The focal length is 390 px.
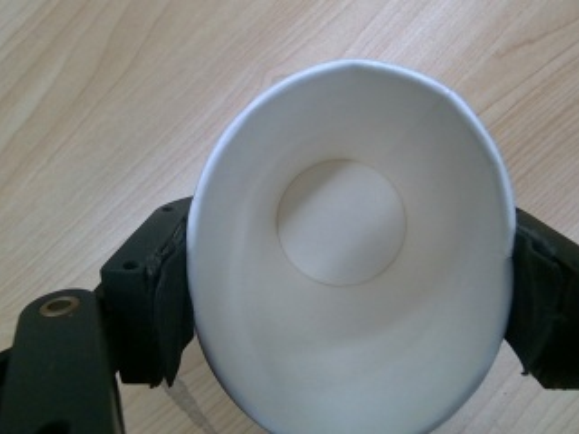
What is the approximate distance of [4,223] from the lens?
0.174 metres

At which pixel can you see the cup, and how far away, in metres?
(350, 279), 0.155 metres

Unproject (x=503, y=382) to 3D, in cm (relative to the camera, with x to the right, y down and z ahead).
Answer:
(9.4, 7.3, 17.0)

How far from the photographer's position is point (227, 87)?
0.569 feet

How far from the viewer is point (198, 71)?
0.570ft

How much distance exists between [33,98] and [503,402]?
0.247 meters

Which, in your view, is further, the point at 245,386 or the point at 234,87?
the point at 234,87

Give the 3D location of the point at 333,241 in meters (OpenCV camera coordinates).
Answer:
(0.018, 0.010, 0.157)

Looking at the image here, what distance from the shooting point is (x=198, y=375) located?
0.171 meters

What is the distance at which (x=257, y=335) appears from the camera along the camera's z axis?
9.5 cm

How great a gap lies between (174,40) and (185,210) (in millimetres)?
116

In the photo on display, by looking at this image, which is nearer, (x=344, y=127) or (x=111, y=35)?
(x=344, y=127)

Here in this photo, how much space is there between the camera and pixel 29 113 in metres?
0.174

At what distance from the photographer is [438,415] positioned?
0.079 m

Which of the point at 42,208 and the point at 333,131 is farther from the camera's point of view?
the point at 42,208

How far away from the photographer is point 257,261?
0.123m

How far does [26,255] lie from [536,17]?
250 mm

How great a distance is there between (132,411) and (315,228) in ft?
0.370
